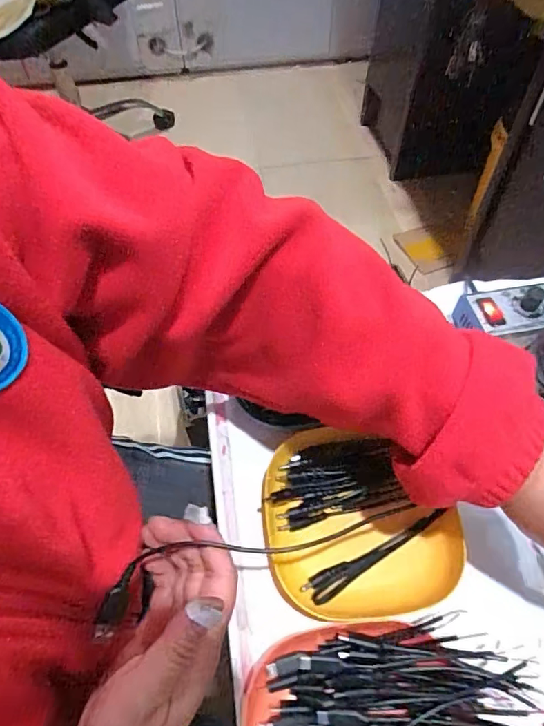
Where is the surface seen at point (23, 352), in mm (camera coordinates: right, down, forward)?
(-116, -5, 228)

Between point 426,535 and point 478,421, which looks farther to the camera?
point 426,535

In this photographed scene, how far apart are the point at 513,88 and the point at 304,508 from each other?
3.586ft

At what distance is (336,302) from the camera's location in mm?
272

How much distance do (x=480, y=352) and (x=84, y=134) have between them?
24.4cm

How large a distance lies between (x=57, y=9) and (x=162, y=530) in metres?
1.075

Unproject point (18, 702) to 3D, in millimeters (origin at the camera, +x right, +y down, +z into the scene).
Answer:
(-123, 164, 241)

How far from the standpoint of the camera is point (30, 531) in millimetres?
237

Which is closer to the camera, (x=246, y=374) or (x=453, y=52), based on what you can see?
(x=246, y=374)

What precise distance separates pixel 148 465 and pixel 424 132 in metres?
1.214

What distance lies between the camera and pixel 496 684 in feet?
0.952

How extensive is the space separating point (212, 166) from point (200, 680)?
282 mm

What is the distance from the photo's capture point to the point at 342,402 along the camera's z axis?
0.295 m

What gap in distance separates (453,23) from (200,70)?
932mm

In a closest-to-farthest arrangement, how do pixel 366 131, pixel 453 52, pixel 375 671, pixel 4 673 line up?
1. pixel 4 673
2. pixel 375 671
3. pixel 453 52
4. pixel 366 131

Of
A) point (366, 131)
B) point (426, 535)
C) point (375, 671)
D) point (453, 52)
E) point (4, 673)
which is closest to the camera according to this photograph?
point (4, 673)

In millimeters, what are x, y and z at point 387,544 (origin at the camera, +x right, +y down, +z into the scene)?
(88, 139, 371)

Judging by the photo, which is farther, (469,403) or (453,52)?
(453,52)

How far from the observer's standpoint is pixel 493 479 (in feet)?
0.874

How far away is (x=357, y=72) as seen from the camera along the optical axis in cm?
157.7

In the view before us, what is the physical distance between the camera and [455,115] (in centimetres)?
119.9

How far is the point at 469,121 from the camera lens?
119.5cm

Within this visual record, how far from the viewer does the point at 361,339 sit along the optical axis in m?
0.276
